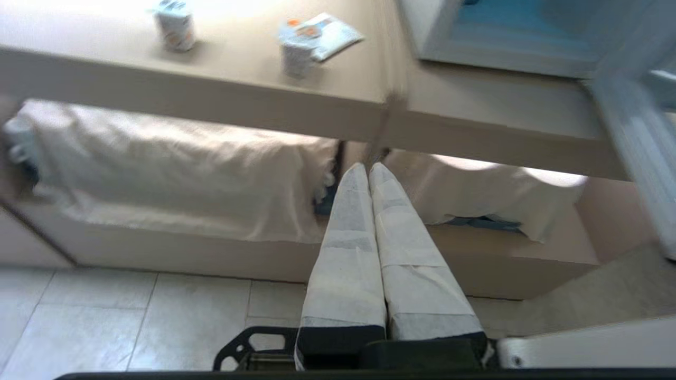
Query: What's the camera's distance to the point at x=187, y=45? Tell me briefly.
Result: The depth of the point at x=187, y=45 is 51.9 cm.
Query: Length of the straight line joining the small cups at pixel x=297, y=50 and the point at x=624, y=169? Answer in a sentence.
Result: The actual distance between the small cups at pixel x=297, y=50 and the point at x=624, y=169 is close to 65.5 cm.
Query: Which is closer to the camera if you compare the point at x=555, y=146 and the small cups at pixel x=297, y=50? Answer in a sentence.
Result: Looking at the point at x=555, y=146 and the small cups at pixel x=297, y=50, the camera sits closer to the small cups at pixel x=297, y=50.
